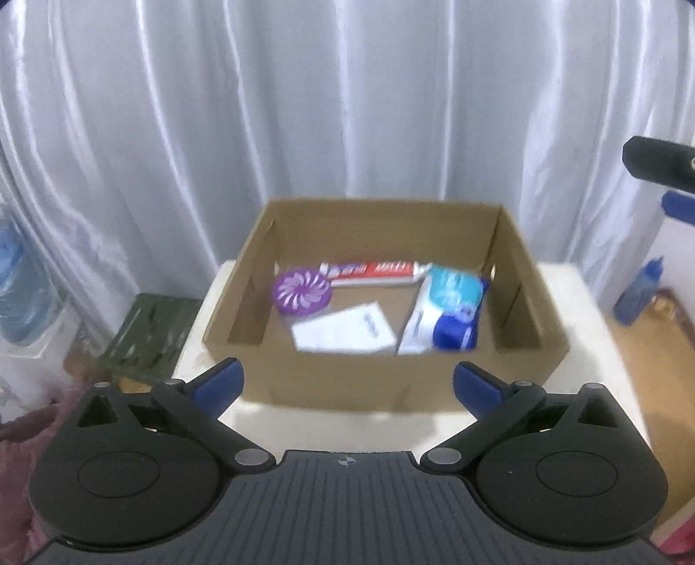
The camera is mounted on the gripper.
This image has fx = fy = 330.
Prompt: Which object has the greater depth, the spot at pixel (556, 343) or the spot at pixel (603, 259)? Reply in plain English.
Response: In terms of distance to the camera, between the spot at pixel (556, 343) and the spot at pixel (603, 259) the larger belongs to the spot at pixel (603, 259).

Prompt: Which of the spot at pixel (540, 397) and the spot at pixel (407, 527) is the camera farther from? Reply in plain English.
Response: Of the spot at pixel (540, 397) and the spot at pixel (407, 527), the more remote from the camera is the spot at pixel (540, 397).

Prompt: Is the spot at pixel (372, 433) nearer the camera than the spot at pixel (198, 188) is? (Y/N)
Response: Y.

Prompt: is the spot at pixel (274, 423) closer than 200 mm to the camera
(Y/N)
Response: N.

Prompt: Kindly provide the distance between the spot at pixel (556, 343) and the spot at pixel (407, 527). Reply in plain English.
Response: The 3D distance between the spot at pixel (556, 343) and the spot at pixel (407, 527) comes to 249 mm.

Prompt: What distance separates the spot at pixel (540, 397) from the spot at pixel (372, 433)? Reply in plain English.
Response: A string stretched from the spot at pixel (540, 397) to the spot at pixel (372, 433) would measure 235 mm.

